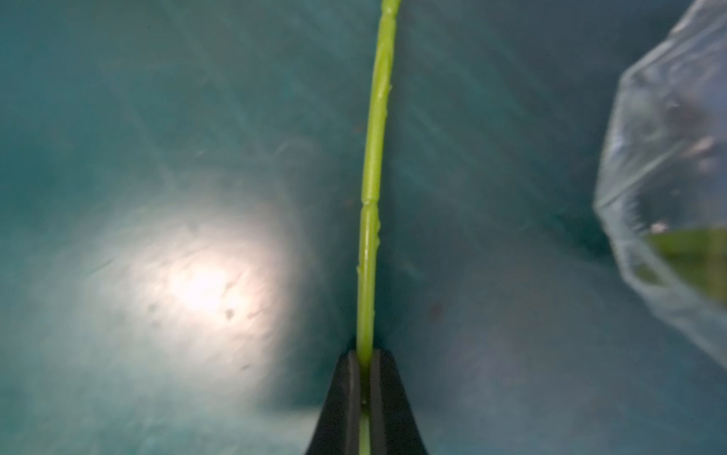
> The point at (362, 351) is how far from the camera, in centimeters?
9.3cm
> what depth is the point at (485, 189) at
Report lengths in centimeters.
9.2cm
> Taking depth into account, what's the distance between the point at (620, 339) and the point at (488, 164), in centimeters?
7.5cm
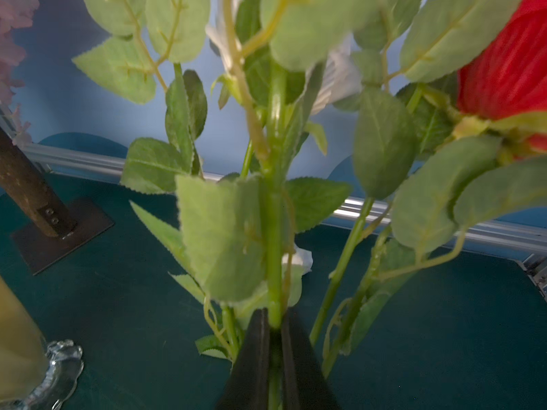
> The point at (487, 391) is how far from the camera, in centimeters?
32.1cm
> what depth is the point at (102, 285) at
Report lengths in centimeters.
40.4cm
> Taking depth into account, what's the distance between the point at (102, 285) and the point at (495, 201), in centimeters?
51.7cm
